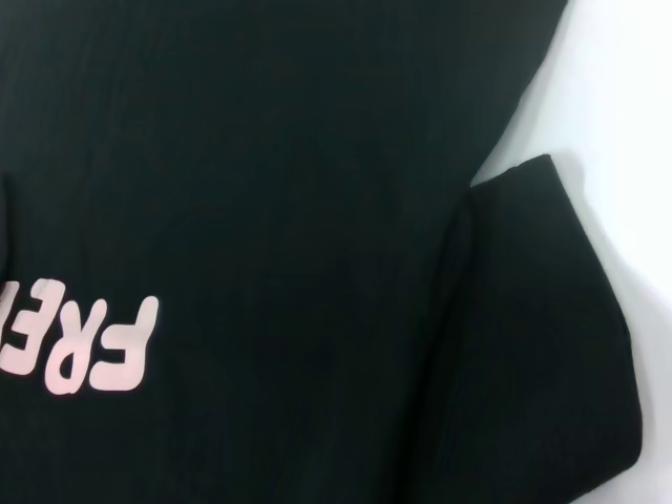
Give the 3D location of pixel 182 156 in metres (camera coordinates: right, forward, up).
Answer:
(-0.085, 0.340, 0.052)

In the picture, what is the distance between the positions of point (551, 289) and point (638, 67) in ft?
0.29

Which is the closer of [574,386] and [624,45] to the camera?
[574,386]

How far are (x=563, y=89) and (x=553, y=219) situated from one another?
2.17 inches

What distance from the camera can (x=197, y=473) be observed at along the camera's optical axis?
26.2 cm

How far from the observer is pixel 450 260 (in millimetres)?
238

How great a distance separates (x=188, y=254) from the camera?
0.31 metres

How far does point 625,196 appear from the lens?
0.22 metres

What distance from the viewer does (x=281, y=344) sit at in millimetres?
265

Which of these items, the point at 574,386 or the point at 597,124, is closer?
the point at 574,386

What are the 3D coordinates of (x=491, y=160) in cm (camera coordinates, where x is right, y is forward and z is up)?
(5.8, 24.9, 3.7)

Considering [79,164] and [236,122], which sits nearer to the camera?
[236,122]

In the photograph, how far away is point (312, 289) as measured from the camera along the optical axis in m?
0.27

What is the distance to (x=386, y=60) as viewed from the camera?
293 millimetres

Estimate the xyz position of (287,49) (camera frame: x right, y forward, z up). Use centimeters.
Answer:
(-2.9, 32.9, 10.5)

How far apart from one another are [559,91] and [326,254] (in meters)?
0.11

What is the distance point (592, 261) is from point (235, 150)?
0.601 feet

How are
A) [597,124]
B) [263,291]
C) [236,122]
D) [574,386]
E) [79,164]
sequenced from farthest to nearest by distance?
[79,164]
[236,122]
[263,291]
[597,124]
[574,386]

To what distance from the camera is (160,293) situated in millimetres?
311

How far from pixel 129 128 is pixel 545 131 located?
241 millimetres

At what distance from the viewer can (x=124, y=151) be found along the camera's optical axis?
0.37m

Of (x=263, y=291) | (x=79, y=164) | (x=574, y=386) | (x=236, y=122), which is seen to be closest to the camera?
(x=574, y=386)

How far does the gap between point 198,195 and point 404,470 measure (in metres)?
0.17
